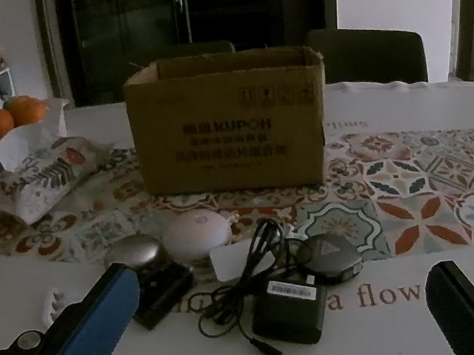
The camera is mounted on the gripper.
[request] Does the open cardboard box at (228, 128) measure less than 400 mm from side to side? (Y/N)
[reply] Y
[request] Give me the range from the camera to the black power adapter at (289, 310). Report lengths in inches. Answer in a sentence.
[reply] The camera sees the black power adapter at (289, 310) at a depth of 9.5 in.
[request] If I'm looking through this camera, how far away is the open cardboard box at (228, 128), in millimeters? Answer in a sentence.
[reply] The camera is separated from the open cardboard box at (228, 128) by 385 mm.
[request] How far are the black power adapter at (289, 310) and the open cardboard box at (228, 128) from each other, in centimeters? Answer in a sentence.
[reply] A string stretched from the black power adapter at (289, 310) to the open cardboard box at (228, 128) would measure 21.7 cm.
